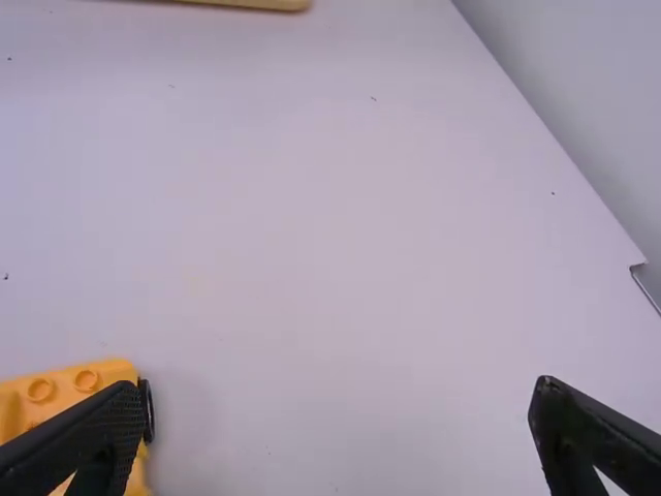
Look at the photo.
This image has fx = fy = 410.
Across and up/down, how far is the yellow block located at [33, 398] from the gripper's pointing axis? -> left by 11.6 cm, down by 4.5 cm
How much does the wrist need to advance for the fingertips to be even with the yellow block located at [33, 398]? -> ~4.4 cm
